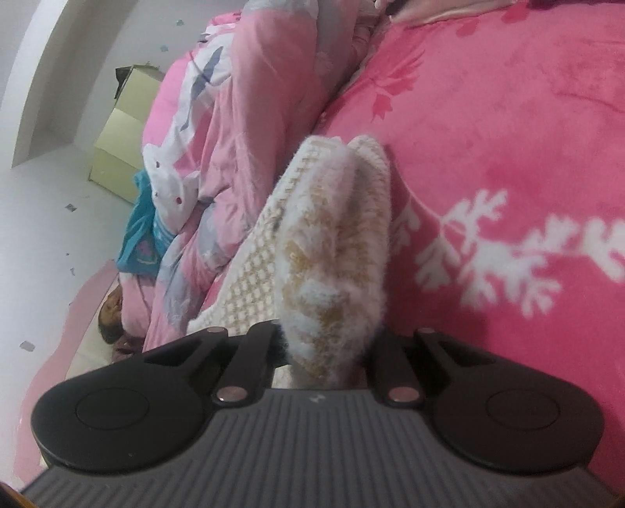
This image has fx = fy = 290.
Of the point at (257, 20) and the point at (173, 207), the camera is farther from the point at (173, 207).
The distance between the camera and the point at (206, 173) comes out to 70.0 centimeters.
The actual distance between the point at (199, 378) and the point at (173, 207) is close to 80.2 centimeters.
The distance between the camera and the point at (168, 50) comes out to 186.5 centimeters.
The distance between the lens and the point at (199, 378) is 6.4 centimeters.
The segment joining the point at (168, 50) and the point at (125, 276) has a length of 207.6 centimeters.
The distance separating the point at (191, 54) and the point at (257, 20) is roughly 33.2 centimeters.
